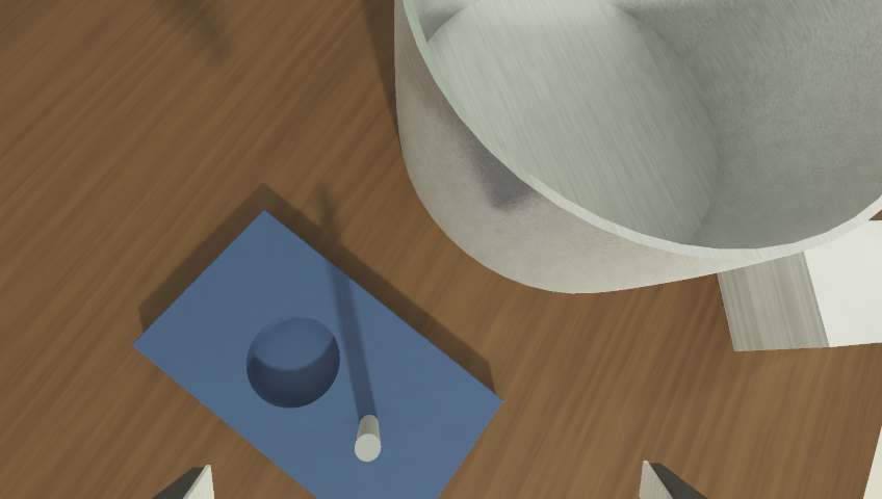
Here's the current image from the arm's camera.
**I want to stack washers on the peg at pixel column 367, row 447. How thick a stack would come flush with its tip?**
6.3 centimetres

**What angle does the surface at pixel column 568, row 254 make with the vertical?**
2 degrees

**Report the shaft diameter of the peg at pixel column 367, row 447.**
0.8 centimetres

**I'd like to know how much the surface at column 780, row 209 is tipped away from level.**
87 degrees

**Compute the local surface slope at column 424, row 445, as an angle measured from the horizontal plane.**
0 degrees

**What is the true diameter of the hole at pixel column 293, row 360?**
4.1 centimetres

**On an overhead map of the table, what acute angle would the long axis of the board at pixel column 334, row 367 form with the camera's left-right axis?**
38 degrees

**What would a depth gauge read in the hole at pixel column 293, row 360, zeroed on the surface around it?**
1.2 centimetres

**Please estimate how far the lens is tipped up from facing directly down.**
16 degrees

